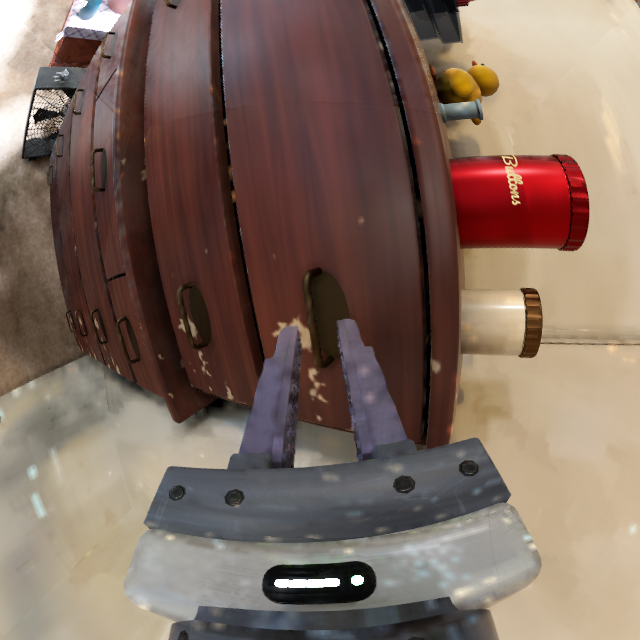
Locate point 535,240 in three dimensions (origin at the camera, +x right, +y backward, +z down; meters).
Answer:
(0.207, -0.203, -0.076)

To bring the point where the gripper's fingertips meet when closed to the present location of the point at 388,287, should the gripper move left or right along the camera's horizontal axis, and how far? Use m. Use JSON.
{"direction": "right", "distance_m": 0.053}

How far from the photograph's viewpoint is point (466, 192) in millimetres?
208

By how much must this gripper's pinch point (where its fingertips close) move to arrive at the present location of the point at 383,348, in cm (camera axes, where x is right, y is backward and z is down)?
(5.3, -5.6, 1.4)

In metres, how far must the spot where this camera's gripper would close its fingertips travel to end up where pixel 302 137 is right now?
0.164

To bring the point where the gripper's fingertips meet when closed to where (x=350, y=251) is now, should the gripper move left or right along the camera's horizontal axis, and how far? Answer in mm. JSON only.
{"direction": "right", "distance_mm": 24}

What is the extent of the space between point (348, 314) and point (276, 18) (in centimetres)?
31.3

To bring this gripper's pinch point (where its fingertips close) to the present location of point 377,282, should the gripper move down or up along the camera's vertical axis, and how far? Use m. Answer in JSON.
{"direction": "up", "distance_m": 0.038}

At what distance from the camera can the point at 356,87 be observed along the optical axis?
0.161 m

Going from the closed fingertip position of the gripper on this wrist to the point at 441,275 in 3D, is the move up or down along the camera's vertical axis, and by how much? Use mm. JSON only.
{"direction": "up", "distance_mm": 40}

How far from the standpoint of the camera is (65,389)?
0.629m

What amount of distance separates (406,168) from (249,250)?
0.538 ft

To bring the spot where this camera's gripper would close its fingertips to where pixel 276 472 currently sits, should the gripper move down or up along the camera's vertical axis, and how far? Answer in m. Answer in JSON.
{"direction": "down", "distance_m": 0.026}

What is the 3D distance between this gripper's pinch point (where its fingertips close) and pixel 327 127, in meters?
0.163

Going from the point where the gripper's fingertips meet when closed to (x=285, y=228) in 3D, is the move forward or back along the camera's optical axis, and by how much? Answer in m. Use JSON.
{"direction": "forward", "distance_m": 0.066}

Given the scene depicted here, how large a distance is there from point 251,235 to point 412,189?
0.154 metres

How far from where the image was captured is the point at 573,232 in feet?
0.565

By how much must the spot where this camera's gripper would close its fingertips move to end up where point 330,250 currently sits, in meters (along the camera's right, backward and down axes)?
(0.009, -0.052, -0.065)

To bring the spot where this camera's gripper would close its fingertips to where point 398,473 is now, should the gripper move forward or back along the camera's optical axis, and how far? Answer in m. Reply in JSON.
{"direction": "back", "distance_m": 0.115}

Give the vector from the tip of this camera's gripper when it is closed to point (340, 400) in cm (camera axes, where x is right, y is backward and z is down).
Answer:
(2.1, -9.7, 7.0)
